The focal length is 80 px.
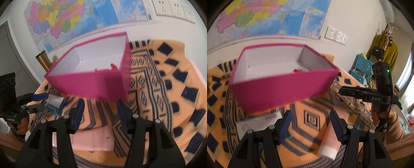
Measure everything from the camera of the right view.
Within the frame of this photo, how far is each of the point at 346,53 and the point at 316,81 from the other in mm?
632

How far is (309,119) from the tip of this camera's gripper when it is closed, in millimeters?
82

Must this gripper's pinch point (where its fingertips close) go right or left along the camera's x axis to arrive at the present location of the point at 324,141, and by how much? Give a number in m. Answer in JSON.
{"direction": "right", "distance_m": 0.029}

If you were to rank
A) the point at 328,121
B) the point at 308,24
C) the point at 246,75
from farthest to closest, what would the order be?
the point at 308,24
the point at 246,75
the point at 328,121

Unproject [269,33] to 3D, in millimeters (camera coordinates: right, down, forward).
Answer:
(-186, -257, 255)

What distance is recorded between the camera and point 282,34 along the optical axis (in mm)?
292

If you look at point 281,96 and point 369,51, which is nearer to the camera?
point 281,96

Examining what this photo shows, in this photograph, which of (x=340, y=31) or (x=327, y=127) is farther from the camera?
(x=340, y=31)

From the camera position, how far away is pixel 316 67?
327mm

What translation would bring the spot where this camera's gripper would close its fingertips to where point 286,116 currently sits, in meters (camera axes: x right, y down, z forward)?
(-0.030, -0.002, -0.037)

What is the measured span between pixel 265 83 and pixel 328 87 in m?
0.216

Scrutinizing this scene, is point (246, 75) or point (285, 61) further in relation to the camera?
point (285, 61)

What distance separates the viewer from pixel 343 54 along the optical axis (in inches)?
24.81

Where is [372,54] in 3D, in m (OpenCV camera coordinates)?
(0.917, -0.530, 0.827)

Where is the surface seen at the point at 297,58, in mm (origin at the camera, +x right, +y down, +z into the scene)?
(-70, -168, 396)

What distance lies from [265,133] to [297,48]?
14.98 inches

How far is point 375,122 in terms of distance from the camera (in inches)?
6.46

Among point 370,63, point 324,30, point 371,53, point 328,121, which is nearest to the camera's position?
point 328,121

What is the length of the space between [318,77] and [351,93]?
0.094 meters

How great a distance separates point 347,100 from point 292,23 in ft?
1.420

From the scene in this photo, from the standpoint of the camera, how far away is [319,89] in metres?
0.257

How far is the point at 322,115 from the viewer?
223mm

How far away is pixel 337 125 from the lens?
0.083 metres

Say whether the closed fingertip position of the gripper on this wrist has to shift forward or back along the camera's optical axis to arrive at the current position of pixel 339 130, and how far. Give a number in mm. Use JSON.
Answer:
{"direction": "back", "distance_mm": 57}

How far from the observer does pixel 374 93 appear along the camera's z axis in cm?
14.6

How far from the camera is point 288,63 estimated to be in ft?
1.224

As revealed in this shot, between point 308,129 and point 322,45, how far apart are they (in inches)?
19.31
